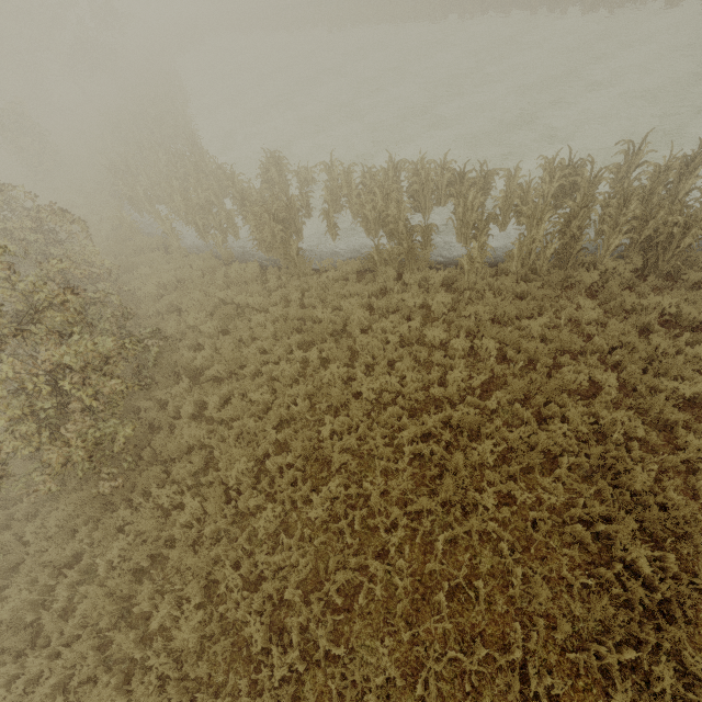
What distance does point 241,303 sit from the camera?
10.9 meters

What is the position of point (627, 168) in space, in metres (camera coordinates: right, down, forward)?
(8.49, -5.60, 10.76)

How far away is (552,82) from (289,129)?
14.2 meters

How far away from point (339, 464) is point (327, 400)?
62.5 inches

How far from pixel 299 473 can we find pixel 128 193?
1486cm

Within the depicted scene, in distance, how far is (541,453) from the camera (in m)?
6.69

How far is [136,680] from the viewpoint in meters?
5.77

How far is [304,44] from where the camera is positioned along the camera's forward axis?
3178 cm

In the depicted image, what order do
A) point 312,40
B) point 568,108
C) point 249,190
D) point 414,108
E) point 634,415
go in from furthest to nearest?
point 312,40
point 414,108
point 568,108
point 249,190
point 634,415

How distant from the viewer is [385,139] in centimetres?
1752

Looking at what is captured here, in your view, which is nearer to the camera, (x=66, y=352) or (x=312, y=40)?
(x=66, y=352)

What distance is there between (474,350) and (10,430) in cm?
960

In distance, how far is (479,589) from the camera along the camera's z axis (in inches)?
222

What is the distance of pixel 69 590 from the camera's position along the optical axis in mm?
6844

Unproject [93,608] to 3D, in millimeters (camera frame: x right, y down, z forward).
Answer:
(-4709, 4709, 6426)

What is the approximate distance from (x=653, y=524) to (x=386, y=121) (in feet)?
66.6

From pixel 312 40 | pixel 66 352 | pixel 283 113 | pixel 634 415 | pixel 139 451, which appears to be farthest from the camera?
pixel 312 40

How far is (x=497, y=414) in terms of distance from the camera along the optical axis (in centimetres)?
746

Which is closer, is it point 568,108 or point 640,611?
point 640,611

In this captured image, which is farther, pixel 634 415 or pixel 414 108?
pixel 414 108

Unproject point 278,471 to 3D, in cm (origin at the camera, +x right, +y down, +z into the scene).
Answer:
(-157, 258, 754)

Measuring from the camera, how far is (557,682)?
16.2ft

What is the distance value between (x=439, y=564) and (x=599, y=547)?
2.68 meters
